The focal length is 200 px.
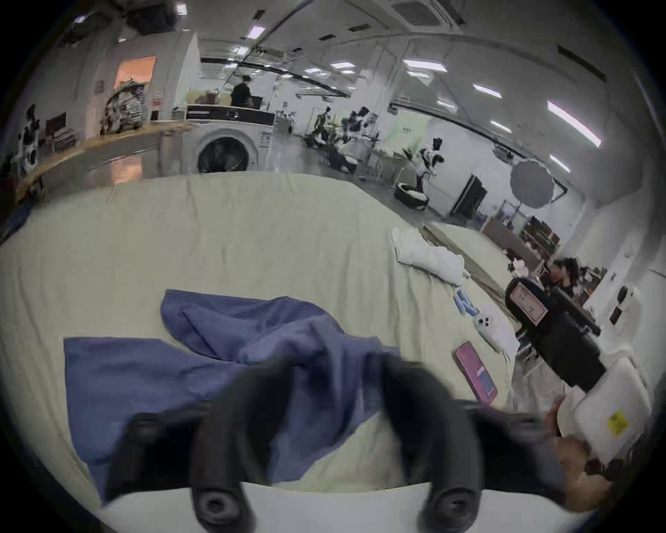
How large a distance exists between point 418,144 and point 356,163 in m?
1.62

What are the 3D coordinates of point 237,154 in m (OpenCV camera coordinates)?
(-0.638, -0.751, 1.085)

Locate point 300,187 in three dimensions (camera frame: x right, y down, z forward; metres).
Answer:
(-0.130, -0.320, 0.747)

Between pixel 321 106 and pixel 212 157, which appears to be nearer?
pixel 212 157

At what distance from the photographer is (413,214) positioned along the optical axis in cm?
339.9

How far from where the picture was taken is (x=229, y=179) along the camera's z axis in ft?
2.03

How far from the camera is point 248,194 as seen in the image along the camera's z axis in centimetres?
56.9

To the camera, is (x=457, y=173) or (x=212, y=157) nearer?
(x=212, y=157)

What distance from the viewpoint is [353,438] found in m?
0.20

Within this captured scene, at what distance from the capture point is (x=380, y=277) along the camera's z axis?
47.3cm

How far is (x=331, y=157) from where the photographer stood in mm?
3845

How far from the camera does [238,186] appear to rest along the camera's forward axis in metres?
0.59

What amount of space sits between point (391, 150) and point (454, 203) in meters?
2.09

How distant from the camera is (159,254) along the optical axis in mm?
286

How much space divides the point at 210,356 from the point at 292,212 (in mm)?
453

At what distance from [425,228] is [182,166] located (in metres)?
1.90

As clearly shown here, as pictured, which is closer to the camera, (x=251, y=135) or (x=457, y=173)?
(x=251, y=135)
